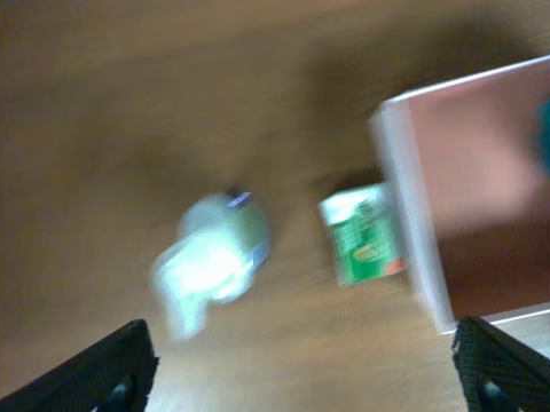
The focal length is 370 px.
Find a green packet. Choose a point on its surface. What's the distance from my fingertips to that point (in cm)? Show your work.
Where the fingertips would meet: at (306, 338), depth ≈ 9.5 cm
Green packet: at (362, 235), depth ≈ 35.7 cm
Ahead = object depth − fingertip depth = 35.7 − 9.5 = 26.2 cm
Right of the fingertips ≈ 5.1 cm
Down from the fingertips ≈ -0.7 cm
Total distance = √(ahead² + right² + down²) = √(26.2² + 5.1² + (-0.7)²) = 26.7 cm
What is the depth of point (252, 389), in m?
0.40
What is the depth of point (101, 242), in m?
0.40
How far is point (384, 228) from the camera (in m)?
0.36
